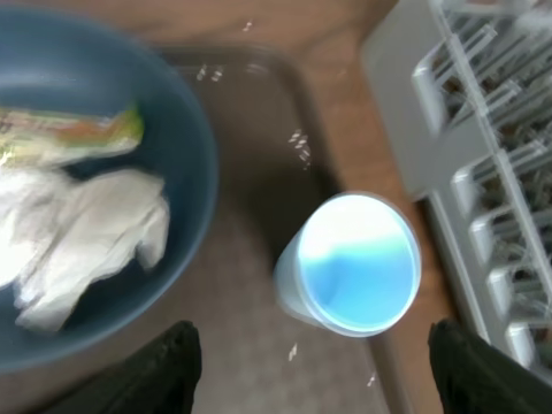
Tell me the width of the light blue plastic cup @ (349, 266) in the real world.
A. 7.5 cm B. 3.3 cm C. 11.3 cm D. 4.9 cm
A
